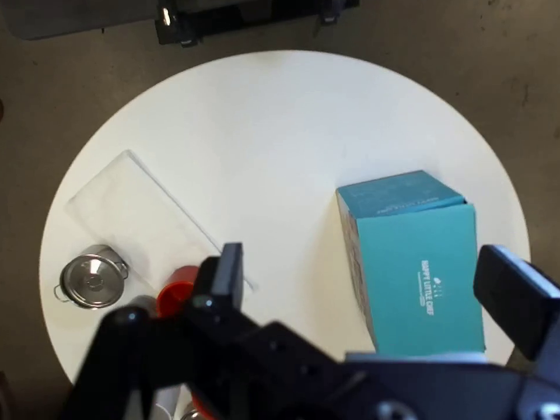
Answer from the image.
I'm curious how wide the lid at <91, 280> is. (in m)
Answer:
0.108 meters wide.
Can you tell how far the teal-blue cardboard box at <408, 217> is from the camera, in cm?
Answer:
It's roughly 57.9 centimeters from the lens.
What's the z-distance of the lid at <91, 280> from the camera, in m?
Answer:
I'd estimate 0.723 meters.
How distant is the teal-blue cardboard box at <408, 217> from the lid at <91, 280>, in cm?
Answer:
Estimated: 52.2 centimeters.
